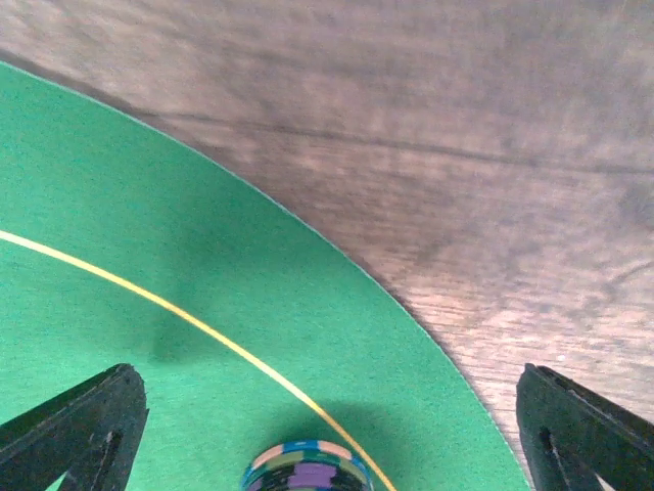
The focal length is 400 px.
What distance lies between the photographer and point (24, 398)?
0.105 meters

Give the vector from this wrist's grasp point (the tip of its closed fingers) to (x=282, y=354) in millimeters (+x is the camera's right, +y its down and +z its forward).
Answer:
(-13, -5, 12)

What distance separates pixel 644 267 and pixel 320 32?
10.5 centimetres

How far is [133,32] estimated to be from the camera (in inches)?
3.39

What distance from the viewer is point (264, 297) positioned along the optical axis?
0.102 m

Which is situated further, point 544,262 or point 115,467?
point 544,262

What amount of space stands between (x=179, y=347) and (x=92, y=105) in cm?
6.2

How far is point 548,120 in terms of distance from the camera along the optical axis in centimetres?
9.6

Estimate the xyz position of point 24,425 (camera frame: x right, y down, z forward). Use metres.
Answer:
(-0.049, 0.029, 0.065)

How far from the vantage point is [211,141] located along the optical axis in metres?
0.093

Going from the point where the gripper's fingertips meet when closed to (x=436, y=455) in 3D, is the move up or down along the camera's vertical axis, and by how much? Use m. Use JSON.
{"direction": "down", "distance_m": 0.029}

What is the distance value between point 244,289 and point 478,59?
0.259 feet

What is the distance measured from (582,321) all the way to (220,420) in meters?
0.106

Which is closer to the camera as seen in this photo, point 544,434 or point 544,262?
point 544,434

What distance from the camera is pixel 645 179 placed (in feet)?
0.334

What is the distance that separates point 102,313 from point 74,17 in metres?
0.068

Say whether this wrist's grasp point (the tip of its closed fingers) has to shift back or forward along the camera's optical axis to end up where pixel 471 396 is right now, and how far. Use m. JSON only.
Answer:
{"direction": "forward", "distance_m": 0.019}

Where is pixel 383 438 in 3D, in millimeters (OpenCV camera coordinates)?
(17, 56, 116)

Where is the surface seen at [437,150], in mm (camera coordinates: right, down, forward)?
(27, -23, 97)

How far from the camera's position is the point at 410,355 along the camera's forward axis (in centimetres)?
10.9

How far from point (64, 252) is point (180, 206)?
0.031 meters

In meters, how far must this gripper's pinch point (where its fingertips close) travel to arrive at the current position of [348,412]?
0.023

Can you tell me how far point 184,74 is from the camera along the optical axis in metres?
0.089

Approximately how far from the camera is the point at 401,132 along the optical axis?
0.095 m
